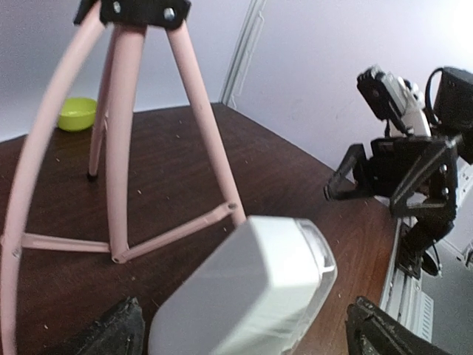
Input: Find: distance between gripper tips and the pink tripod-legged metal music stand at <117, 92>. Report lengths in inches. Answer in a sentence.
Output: Measured at the fingertips, my distance to the pink tripod-legged metal music stand at <117, 92> is 5.9 inches.
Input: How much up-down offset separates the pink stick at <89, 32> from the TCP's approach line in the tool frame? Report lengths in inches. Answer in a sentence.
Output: In the gripper's own frame, the pink stick at <89, 32>'s up/down displacement from the approach line is 4.7 inches up.
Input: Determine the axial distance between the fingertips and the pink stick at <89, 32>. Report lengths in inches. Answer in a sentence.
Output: In the pointing direction, the distance still to close between the jaws and the pink stick at <89, 32> is 2.2 inches.
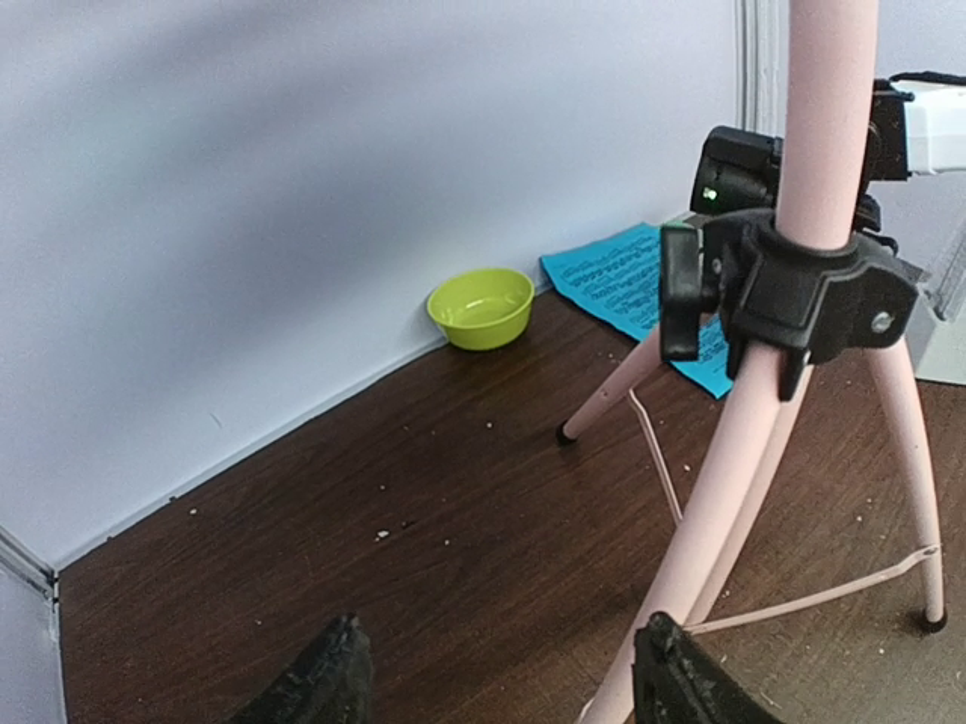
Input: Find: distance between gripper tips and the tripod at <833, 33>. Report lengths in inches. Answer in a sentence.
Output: Measured at the fingertips, my distance to the tripod at <833, 33> is 5.4 inches.
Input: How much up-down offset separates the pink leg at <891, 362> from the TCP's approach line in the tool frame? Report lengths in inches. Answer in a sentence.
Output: In the gripper's own frame, the pink leg at <891, 362>'s up/down displacement from the approach line is 1.7 inches up.
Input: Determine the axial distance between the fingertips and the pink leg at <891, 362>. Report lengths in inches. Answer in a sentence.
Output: In the pointing direction, the distance still to close between the jaws and the pink leg at <891, 362> is 1.8 inches.
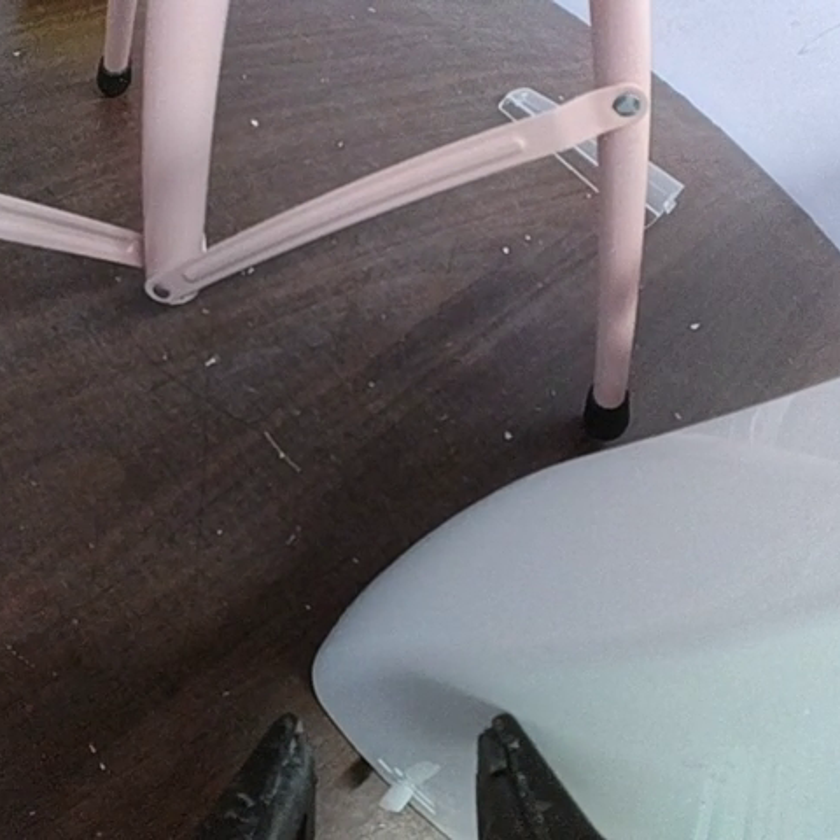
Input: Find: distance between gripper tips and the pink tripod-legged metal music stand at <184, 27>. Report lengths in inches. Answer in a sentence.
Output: Measured at the fingertips, my distance to the pink tripod-legged metal music stand at <184, 27> is 5.9 inches.
